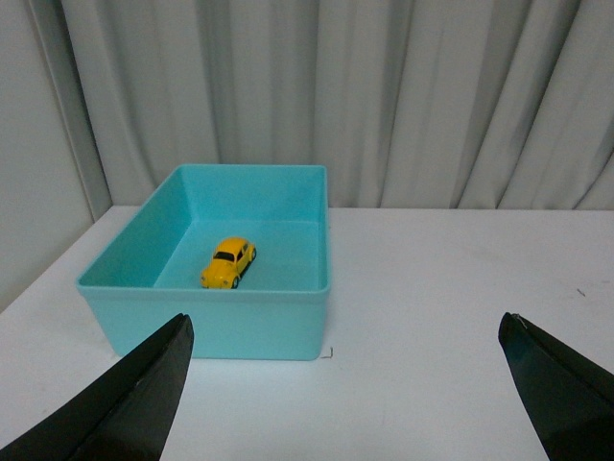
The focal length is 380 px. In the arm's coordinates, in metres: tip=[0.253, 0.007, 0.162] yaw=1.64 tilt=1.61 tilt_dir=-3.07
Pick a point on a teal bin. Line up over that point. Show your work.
Teal bin: at (144, 279)
Spot straight below the gripper: below the image
Offset right in the image: about -0.207 m
Offset up in the image: about 0.316 m
Image right, in the arm's axes = (cos(yaw), sin(yaw)) = (cos(1.64), sin(1.64)) = (-0.069, 0.998)
Image up, in the arm's axes = (-sin(yaw), cos(yaw)) = (-0.998, -0.069)
Move = offset right * image right + offset up * image up = -0.207 * (-0.069, 0.998) + 0.316 * (-0.998, -0.069) = (-0.301, -0.228) m
New position = tip + move = (0.253, 0.007) + (-0.301, -0.228) = (-0.048, -0.221) m
Length of the move = sqrt((-0.301)^2 + (-0.228)^2) = 0.378 m
Already lined up (within 0.02 m)? 0.378 >= 0.02, so no
